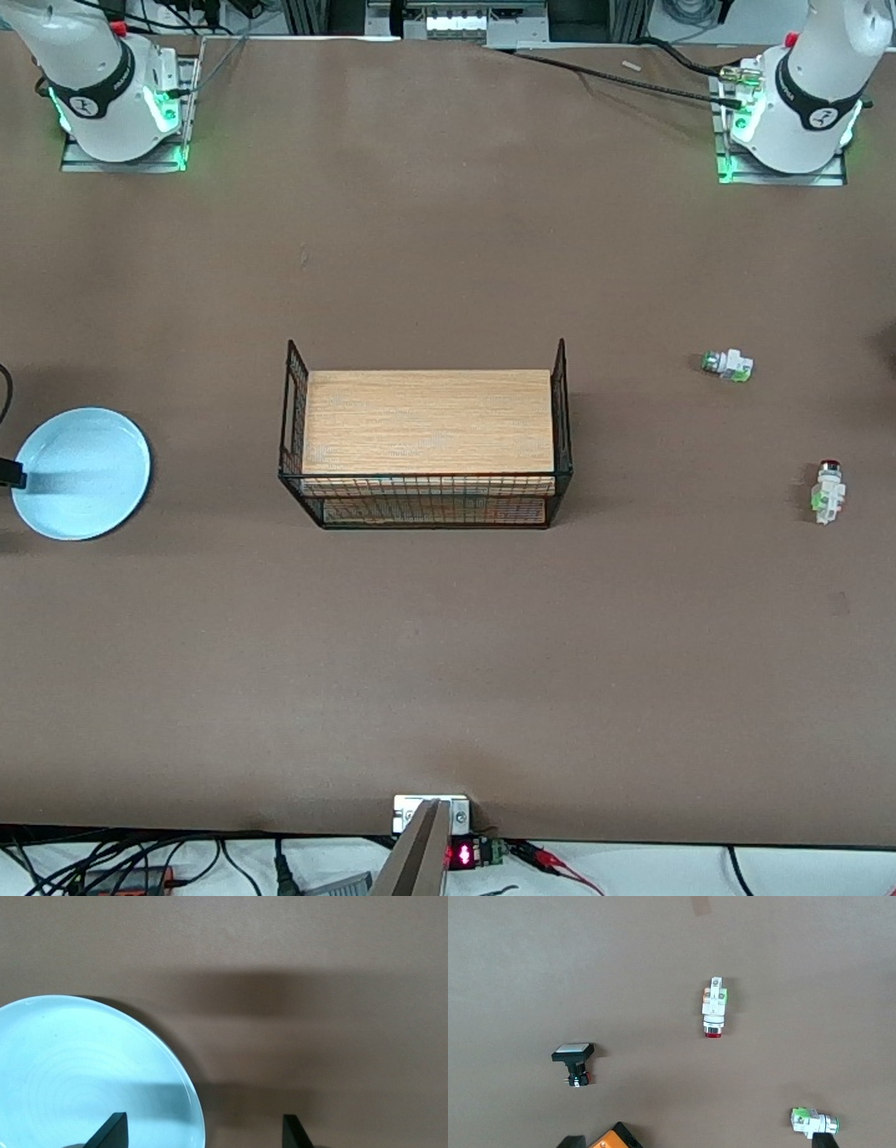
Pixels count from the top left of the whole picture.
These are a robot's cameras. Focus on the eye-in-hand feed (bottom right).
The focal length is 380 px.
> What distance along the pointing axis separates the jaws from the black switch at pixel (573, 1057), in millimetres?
~366 millimetres
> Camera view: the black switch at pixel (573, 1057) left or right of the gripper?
left
